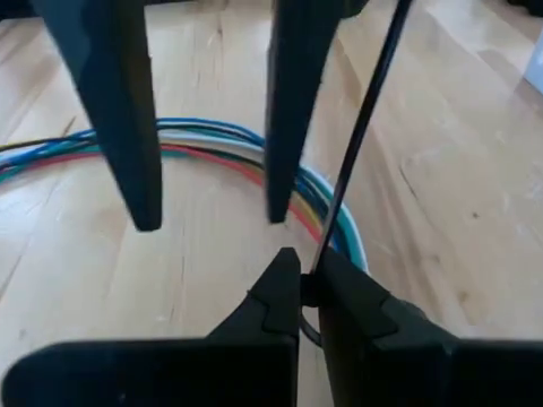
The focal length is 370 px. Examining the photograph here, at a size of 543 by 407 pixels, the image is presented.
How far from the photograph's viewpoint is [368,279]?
81 mm

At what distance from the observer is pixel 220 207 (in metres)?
0.17

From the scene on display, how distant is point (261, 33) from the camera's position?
0.997ft

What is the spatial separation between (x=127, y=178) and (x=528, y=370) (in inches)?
2.95

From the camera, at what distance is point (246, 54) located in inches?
10.97

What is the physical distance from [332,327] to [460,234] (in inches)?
3.80

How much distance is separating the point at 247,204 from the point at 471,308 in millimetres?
101

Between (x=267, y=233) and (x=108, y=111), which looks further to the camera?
(x=267, y=233)

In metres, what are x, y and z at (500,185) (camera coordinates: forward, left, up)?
(0.170, -0.108, 0.008)

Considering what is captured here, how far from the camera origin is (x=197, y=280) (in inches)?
5.84

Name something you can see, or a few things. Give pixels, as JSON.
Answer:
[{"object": "cables", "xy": [201, 140]}, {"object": "ziptie", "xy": [364, 113]}]

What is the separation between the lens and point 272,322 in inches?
2.46

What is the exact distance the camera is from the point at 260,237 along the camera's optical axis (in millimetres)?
161

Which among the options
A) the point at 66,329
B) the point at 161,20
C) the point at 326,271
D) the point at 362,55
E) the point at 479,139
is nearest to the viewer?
the point at 326,271

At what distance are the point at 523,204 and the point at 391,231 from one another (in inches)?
2.44

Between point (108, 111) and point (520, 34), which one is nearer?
point (108, 111)

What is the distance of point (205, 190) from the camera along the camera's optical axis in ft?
0.60

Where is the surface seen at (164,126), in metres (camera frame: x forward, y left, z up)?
(0.219, 0.064, 0.046)
